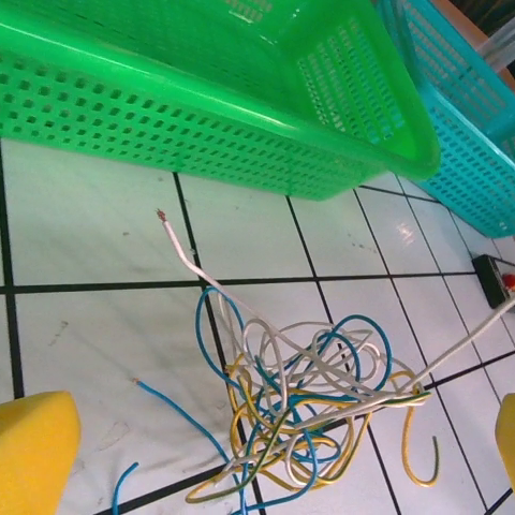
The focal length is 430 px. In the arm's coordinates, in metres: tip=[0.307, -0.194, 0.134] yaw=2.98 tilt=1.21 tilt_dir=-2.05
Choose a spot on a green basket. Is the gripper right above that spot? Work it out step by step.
Green basket: pixel (187, 98)
Where the gripper would land: (93, 484)
Gap right in the picture ≈ -0.029 m, after correcting for the viewing angle (in raw pixels, the point is right of the landing spot)
Gap up in the picture ≈ 0.126 m
Picture right, in the arm's axes = (cos(yaw), sin(yaw)) = (cos(2.98), sin(2.98)) = (-0.987, 0.161)
Picture up, in the arm's axes = (-sin(yaw), cos(yaw)) = (-0.161, -0.987)
Move = gap right × picture right + gap up × picture up = -0.029 × (-0.987, 0.161) + 0.126 × (-0.161, -0.987) = (0.008, -0.129) m
New position = tip + move = (0.307, -0.194) + (0.008, -0.129) = (0.315, -0.323) m
Length of the move = √(0.008² + (-0.129)²) = 0.129 m
Lined up (within 0.02 m)? 0.129 ≥ 0.02, so no
